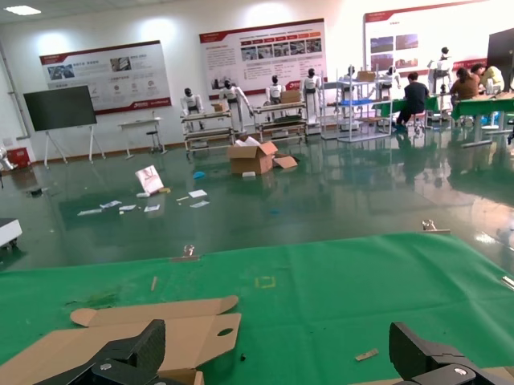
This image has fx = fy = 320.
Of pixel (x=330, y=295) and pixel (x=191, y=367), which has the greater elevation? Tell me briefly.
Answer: Of pixel (x=330, y=295) and pixel (x=191, y=367), pixel (x=191, y=367) is higher.
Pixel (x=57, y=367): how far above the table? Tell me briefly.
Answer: Pixel (x=57, y=367) is 3.6 centimeters above the table.
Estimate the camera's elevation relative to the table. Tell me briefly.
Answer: The camera is 34.4 centimeters above the table.
